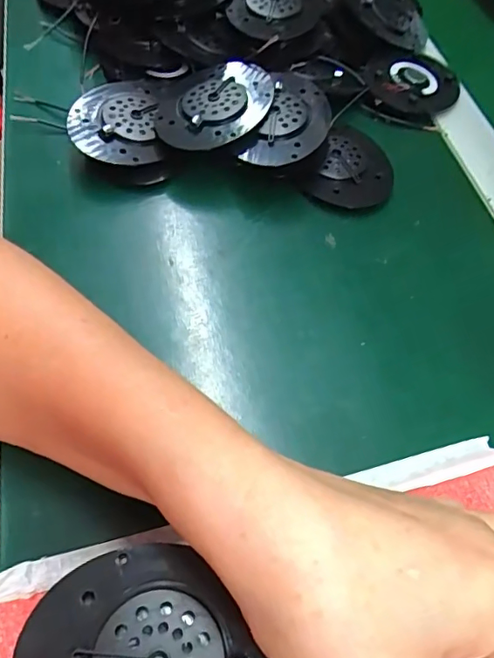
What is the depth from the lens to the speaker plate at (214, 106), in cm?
32.9
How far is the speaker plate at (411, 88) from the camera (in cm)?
39.5
